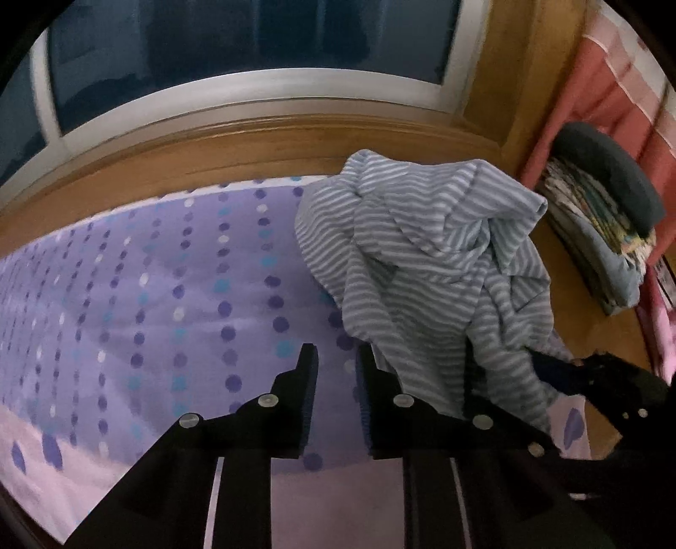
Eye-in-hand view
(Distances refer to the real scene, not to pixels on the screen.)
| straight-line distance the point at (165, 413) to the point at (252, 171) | 24.0 centimetres |
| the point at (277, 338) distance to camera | 18.0 centimetres |
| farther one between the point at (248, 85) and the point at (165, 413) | The point at (248, 85) |
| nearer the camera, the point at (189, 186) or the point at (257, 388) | The point at (257, 388) |
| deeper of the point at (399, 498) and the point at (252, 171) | The point at (252, 171) |
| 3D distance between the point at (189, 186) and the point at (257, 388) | 22.9 centimetres |
